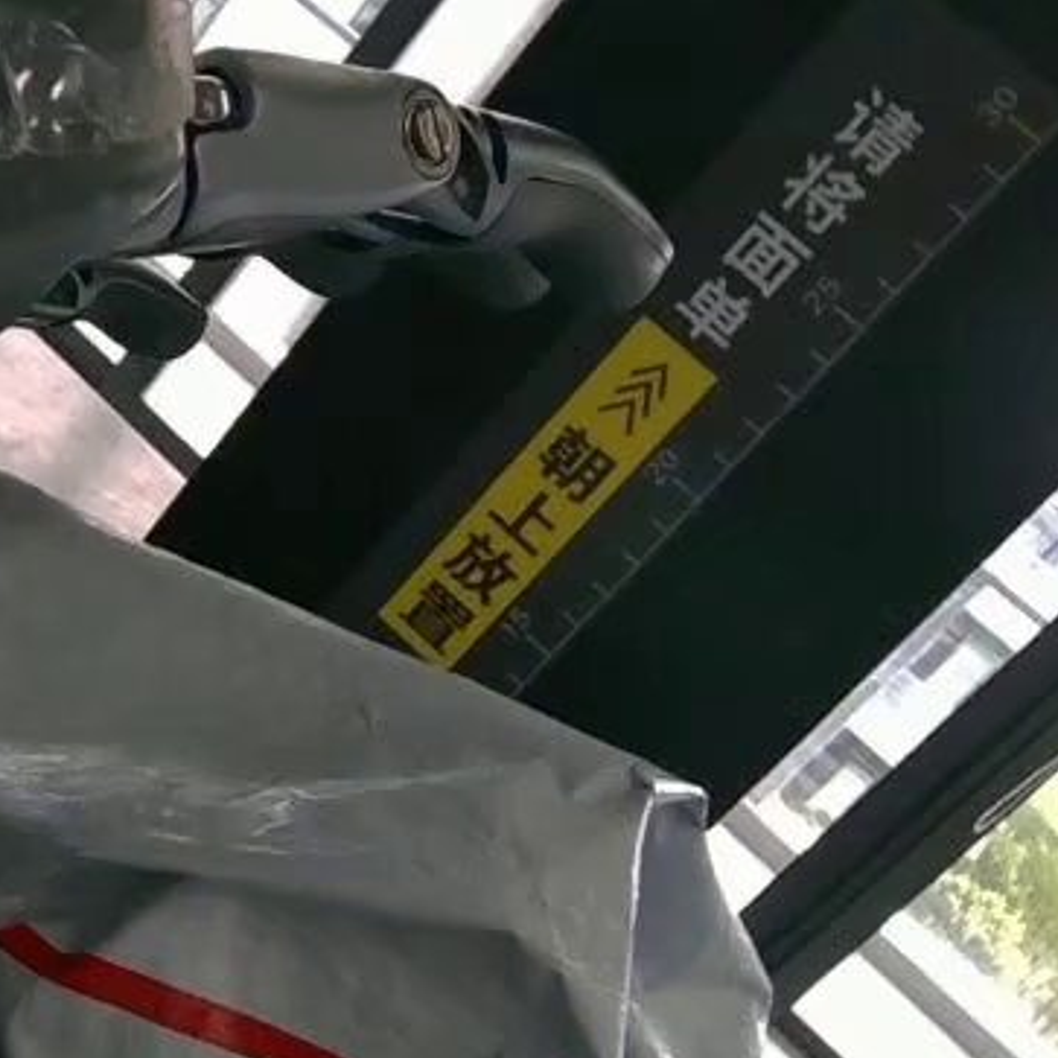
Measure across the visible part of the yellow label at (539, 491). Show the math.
Physical span ≈ 1.9 cm
Opposite edges: (510, 464), (581, 529)
Span in pixels = √((581 - 510)² + (529 - 464)²) = 96 px
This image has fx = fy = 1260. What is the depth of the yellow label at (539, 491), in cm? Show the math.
Depth = focal length × physical span / span in pixels = 1260 × 1.9 / 96 = 24.9 cm
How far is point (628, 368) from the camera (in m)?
0.245
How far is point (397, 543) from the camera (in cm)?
26.2
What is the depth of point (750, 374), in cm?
23.8
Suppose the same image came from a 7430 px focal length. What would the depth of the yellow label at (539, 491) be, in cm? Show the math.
Depth = focal length × physical span / span in pixels = 7430 × 1.9 / 96 = 147.1 cm
